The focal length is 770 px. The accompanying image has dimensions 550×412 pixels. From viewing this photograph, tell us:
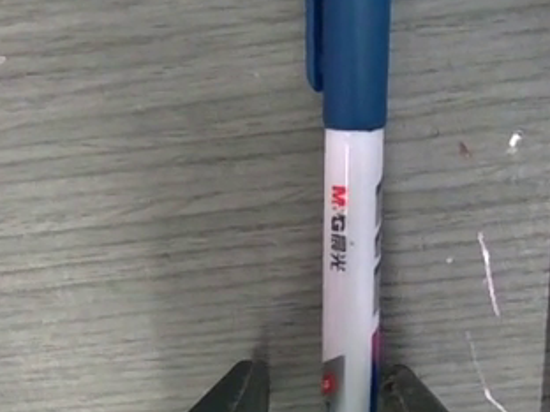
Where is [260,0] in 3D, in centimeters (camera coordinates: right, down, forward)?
(-0.2, -3.4, 13.4)

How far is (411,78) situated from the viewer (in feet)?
0.438

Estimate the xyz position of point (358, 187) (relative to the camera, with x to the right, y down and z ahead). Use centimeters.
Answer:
(1.4, -0.3, 12.9)

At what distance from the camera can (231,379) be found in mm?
128

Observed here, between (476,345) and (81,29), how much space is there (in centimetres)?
9.2

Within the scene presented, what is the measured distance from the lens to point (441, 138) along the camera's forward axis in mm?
135

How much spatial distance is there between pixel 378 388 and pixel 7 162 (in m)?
0.080

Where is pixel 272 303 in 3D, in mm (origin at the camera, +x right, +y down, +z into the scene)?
(0, 19, 145)

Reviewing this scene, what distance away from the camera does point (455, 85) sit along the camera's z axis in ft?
0.436

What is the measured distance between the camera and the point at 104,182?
0.474 ft

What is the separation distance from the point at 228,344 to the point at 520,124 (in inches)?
2.68

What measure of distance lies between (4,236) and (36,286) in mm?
11

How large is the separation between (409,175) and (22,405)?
9.1 centimetres

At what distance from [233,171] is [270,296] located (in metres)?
0.025

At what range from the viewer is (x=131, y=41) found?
0.455 feet

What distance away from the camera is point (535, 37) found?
13.0 cm

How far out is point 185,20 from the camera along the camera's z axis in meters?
0.137

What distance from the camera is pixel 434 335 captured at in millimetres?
142
